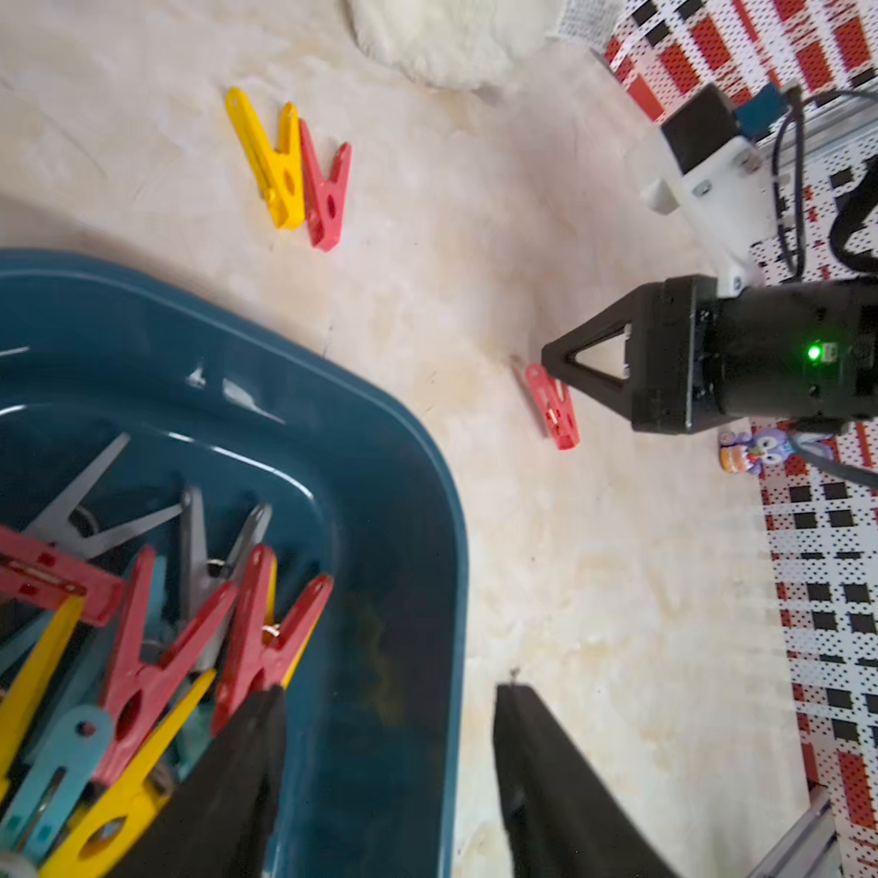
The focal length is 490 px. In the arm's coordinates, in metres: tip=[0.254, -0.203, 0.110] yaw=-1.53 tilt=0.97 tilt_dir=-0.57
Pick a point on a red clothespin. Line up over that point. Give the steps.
Red clothespin: at (260, 663)
Spot straight below the gripper: (230, 664)
Gap right in the image ≈ 0.008 m
Gap up in the image ≈ 0.000 m
Image right, in the arm's axes = (cos(yaw), sin(yaw)) = (cos(-1.53), sin(-1.53)) = (0.041, -0.999)
Image up, in the arm's axes = (-sin(yaw), cos(yaw)) = (0.999, 0.041)
Move = gap right × image right + gap up × image up = 0.008 × (0.041, -0.999) + 0.000 × (0.999, 0.041) = (0.000, -0.008) m
New position = tip + move = (0.254, -0.203) + (0.000, -0.008) = (0.254, -0.211) m
Distance to move = √(0.000² + (-0.008)²) = 0.008 m
Lined up before moving (within 0.02 m)? 0.008 < 0.02, so yes
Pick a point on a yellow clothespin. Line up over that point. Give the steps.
Yellow clothespin: at (274, 162)
Spot straight below the gripper: (230, 664)
Gap right in the image ≈ 0.006 m
Gap up in the image ≈ 0.183 m
Image right, in the arm's axes = (cos(yaw), sin(yaw)) = (cos(-1.53), sin(-1.53)) = (0.041, -0.999)
Image up, in the arm's axes = (-sin(yaw), cos(yaw)) = (0.999, 0.041)
Move = gap right × image right + gap up × image up = 0.006 × (0.041, -0.999) + 0.183 × (0.999, 0.041) = (0.183, 0.002) m
New position = tip + move = (0.254, -0.203) + (0.183, 0.002) = (0.437, -0.201) m
Distance to move = √(0.183² + 0.002²) = 0.183 m
Lined up before moving (within 0.02 m)? 0.183 ≥ 0.02, so no
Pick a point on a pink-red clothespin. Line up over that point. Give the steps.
Pink-red clothespin: at (548, 391)
Spot straight below the gripper: (230, 664)
Gap right in the image ≈ 0.197 m
Gap up in the image ≈ 0.130 m
Image right, in the arm's axes = (cos(yaw), sin(yaw)) = (cos(-1.53), sin(-1.53)) = (0.041, -0.999)
Image up, in the arm's axes = (-sin(yaw), cos(yaw)) = (0.999, 0.041)
Move = gap right × image right + gap up × image up = 0.197 × (0.041, -0.999) + 0.130 × (0.999, 0.041) = (0.138, -0.191) m
New position = tip + move = (0.254, -0.203) + (0.138, -0.191) = (0.392, -0.394) m
Distance to move = √(0.138² + (-0.191)²) = 0.236 m
Lined up before moving (within 0.02 m)? 0.236 ≥ 0.02, so no
